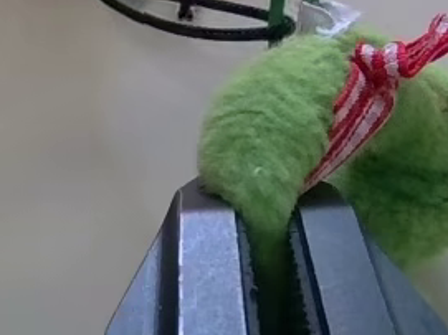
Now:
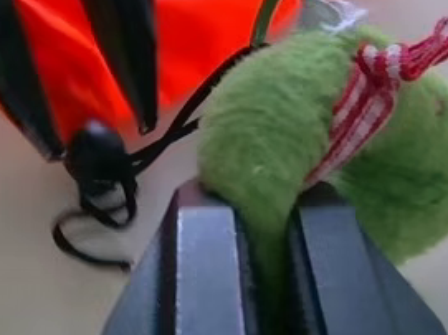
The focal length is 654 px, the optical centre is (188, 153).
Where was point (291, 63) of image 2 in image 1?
moved
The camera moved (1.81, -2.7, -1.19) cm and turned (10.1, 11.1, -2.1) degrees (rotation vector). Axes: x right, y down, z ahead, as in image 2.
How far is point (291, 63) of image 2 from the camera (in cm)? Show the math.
In image 1: it moved, so can't triangulate
Estimated depth ≈ 8.9 cm
